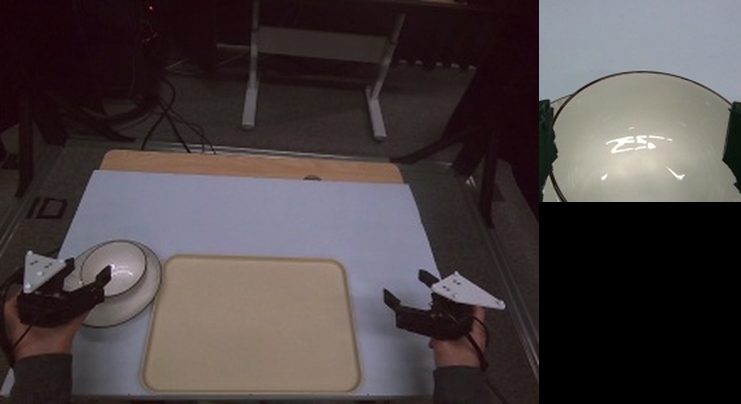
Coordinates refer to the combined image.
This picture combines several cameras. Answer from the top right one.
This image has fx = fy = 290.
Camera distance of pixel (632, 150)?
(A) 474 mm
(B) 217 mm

(B) 217 mm

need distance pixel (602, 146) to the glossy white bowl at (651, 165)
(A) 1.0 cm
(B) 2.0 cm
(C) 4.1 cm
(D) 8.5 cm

(C) 4.1 cm

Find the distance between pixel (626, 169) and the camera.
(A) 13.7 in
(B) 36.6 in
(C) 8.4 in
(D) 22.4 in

(C) 8.4 in

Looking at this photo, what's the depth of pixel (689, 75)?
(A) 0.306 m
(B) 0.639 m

(A) 0.306 m

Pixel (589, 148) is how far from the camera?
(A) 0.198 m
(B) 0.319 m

(A) 0.198 m

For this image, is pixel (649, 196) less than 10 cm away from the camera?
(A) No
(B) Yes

(A) No

